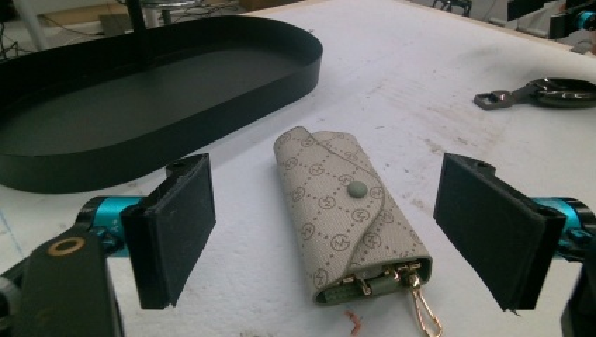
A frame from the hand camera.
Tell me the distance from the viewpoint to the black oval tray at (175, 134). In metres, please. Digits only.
0.199
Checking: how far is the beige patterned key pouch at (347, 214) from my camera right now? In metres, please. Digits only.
0.146
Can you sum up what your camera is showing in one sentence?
A beige patterned key pouch lies on a white table between my open gripper fingers, with a black oval tray behind it.
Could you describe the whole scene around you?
I'm looking over a worn white tabletop with a beige patterned pouch between my two black gripper fingers. A black oval tray with a raised rim sits at the upper left, and a shiny black object with a clip-like end lies at the right. Some cables and other equipment are visible in the background.
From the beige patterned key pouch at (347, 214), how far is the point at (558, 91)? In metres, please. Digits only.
0.312
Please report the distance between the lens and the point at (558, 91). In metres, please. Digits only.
0.311
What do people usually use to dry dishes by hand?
A dish towel
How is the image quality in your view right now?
Somewhat grainy and soft, but clear enough
